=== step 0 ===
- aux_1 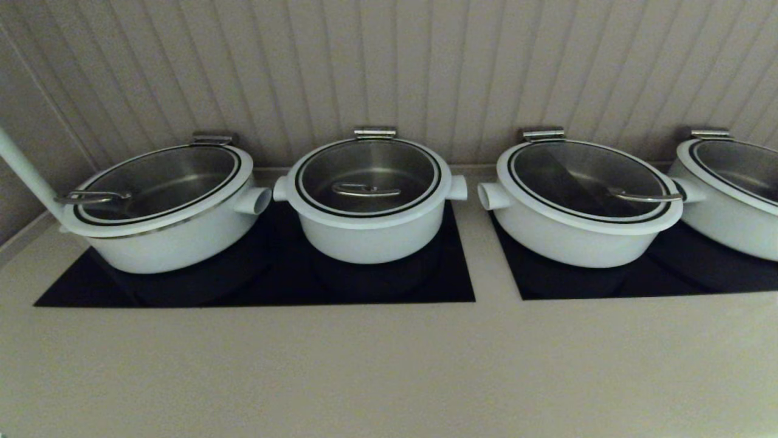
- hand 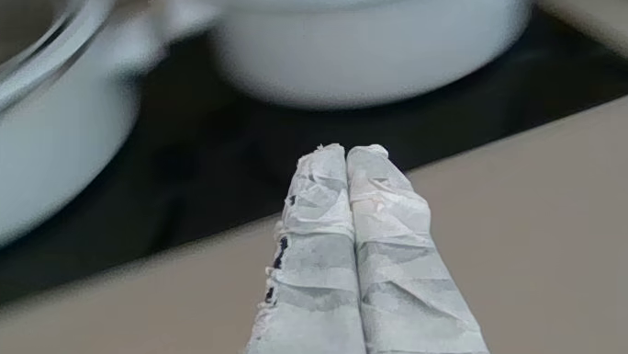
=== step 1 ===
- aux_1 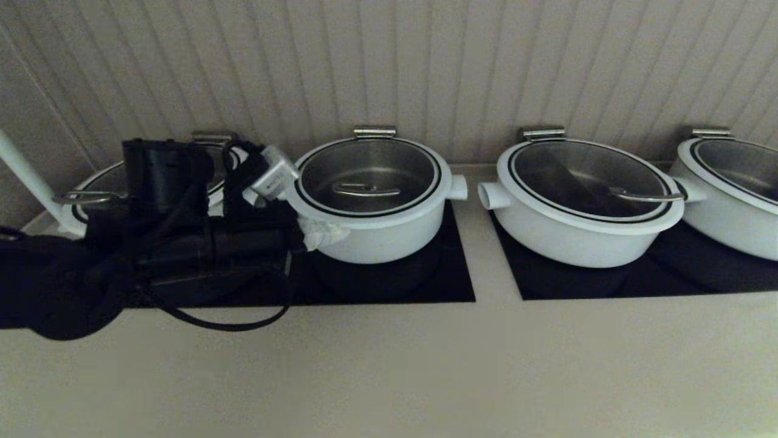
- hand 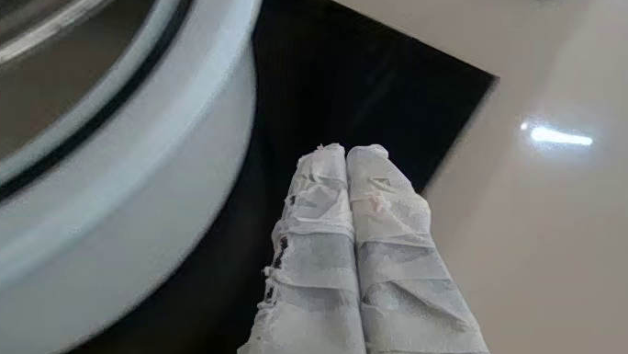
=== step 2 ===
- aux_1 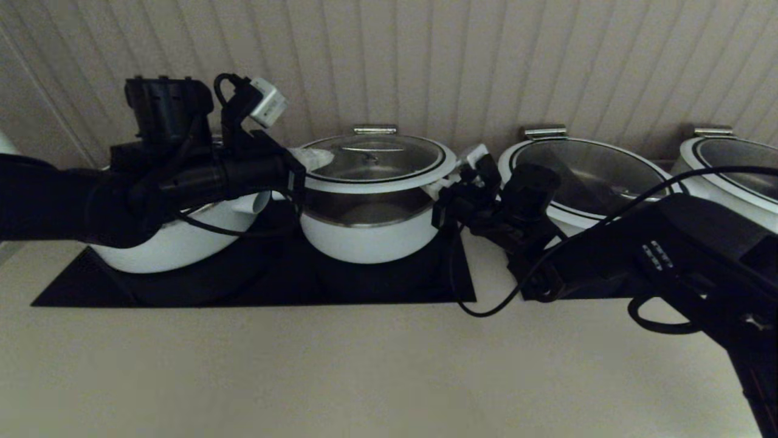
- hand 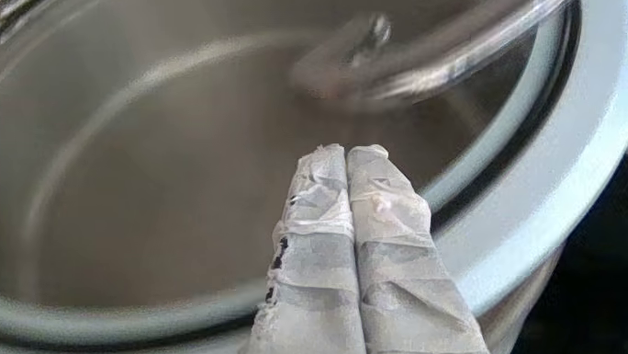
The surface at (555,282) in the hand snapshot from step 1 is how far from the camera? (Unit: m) 0.316 m, roughly.
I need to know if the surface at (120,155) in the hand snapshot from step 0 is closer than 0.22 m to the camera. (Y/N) N
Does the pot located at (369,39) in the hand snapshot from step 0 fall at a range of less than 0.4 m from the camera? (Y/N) N
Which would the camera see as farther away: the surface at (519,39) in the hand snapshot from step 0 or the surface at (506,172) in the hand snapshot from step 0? It would be the surface at (519,39) in the hand snapshot from step 0.
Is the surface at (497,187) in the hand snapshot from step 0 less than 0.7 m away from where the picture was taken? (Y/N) Y
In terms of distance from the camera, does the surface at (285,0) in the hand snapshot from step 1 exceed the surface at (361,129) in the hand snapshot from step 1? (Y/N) Y
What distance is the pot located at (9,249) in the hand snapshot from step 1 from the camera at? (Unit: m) 0.181 m.
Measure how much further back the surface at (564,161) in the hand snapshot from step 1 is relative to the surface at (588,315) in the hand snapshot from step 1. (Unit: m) 0.049 m behind.
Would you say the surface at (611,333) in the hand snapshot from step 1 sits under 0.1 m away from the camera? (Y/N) N
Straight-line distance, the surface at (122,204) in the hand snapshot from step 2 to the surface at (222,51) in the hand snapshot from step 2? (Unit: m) Just about 0.128 m.
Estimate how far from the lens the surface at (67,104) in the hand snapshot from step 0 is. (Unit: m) The depth is 0.481 m.
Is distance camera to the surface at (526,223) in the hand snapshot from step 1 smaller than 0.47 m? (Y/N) Y
